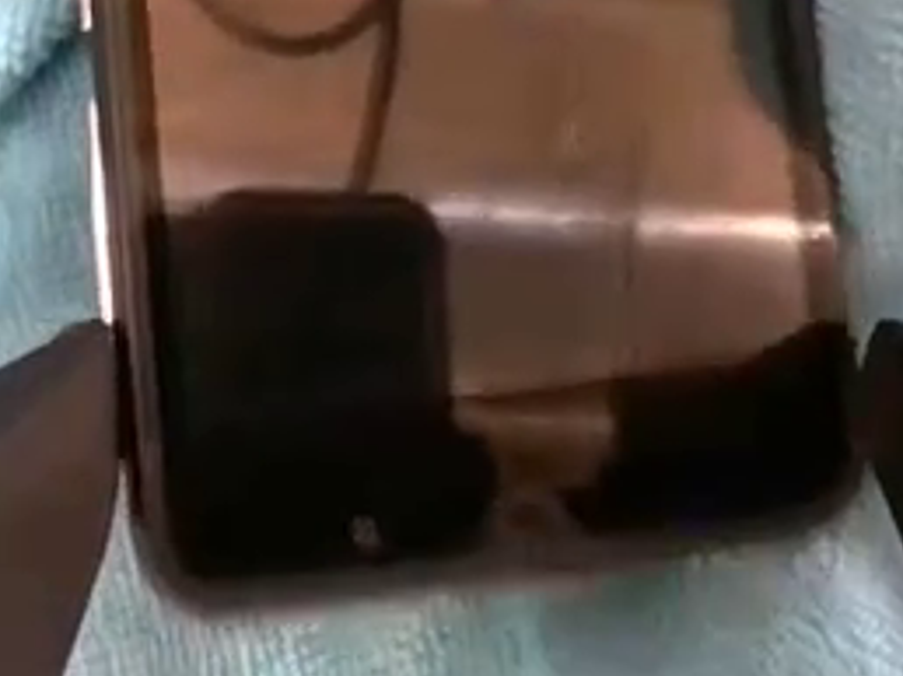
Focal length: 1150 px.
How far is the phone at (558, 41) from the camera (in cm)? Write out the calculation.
Physical span ~ 7.1 cm
Edges: (100, 87), (807, 17)
Span in pixels = sqrt((807 - 100)**2 + (87 - 17)**2) = 710 px
Depth = focal length * physical span / span in pixels = 1150 * 7.1 / 710 = 11.5 cm
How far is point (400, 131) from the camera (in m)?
0.109
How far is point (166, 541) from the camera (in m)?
0.102
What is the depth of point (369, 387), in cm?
10.7
